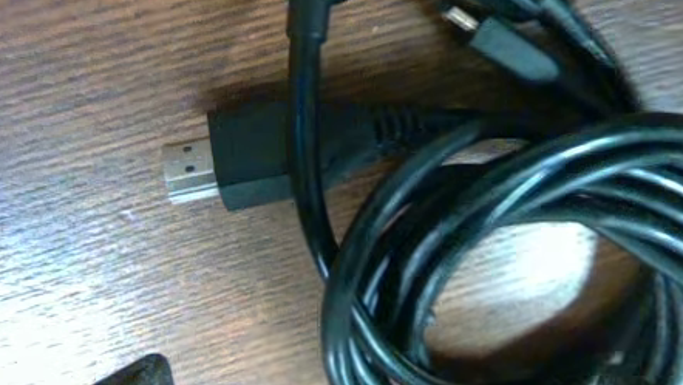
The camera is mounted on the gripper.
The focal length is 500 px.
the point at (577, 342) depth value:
5.8in.
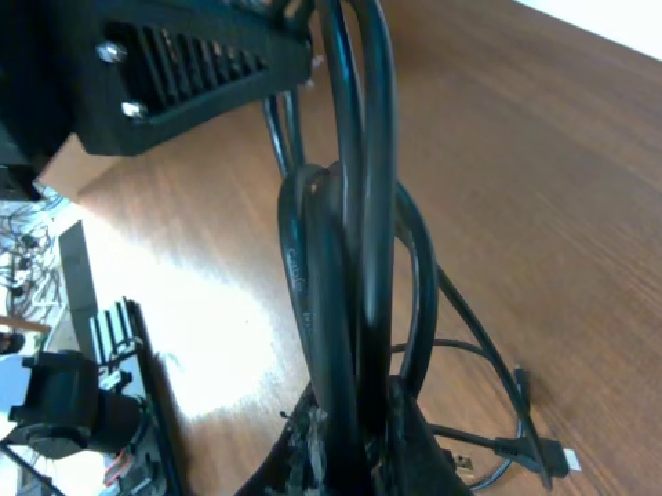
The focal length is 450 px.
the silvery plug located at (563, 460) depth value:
14.2in.
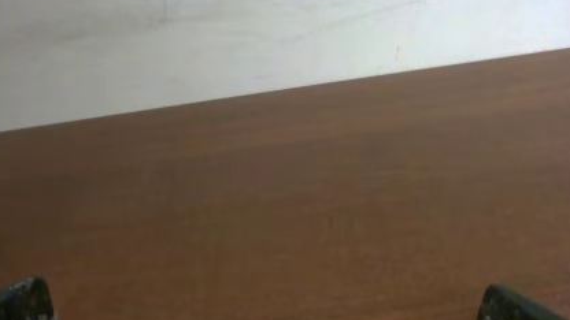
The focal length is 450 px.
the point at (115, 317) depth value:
12.7in.
